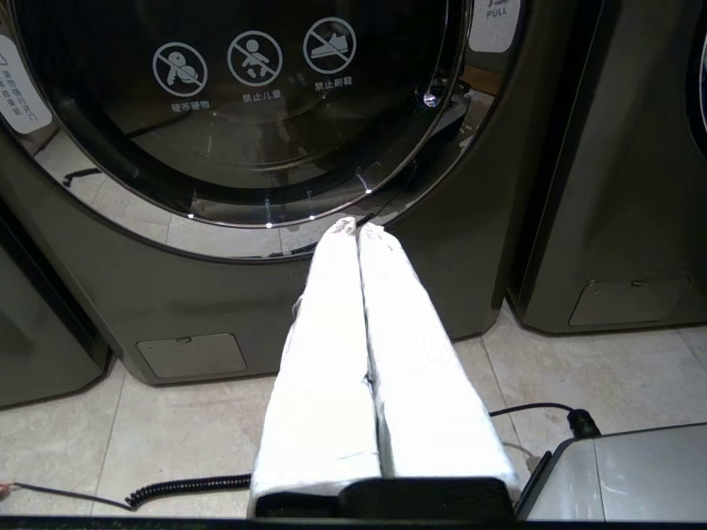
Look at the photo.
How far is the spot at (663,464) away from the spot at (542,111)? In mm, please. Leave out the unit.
397
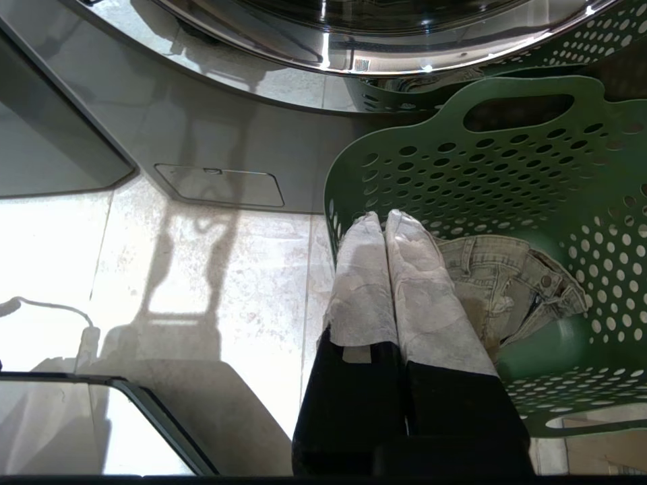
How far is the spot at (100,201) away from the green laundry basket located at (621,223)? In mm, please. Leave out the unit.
768
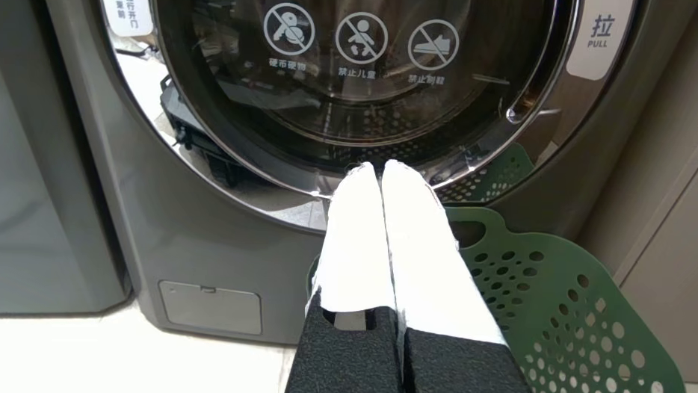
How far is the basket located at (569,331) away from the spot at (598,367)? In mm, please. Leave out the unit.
68
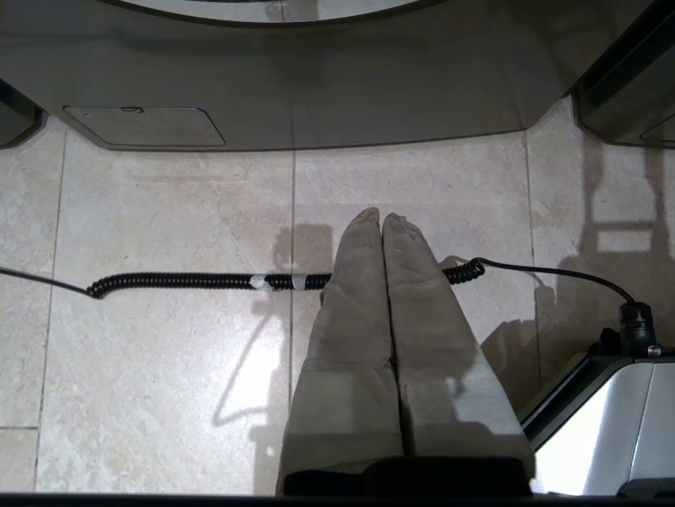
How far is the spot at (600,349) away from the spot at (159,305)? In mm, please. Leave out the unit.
534
